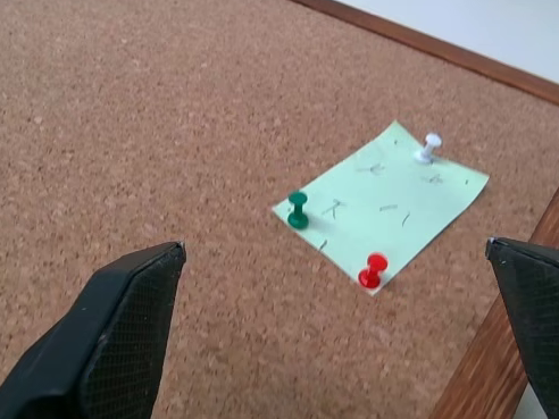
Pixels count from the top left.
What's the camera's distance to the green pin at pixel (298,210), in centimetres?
About 15.8 centimetres.
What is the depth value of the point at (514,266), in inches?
About 3.5 inches.
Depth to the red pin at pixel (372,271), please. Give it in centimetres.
About 14.5 centimetres.
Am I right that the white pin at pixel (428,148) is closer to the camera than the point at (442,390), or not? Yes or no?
No.
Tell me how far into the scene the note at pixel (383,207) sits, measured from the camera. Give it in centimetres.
About 17.0 centimetres.
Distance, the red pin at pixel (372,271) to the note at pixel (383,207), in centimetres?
About 3.4 centimetres.
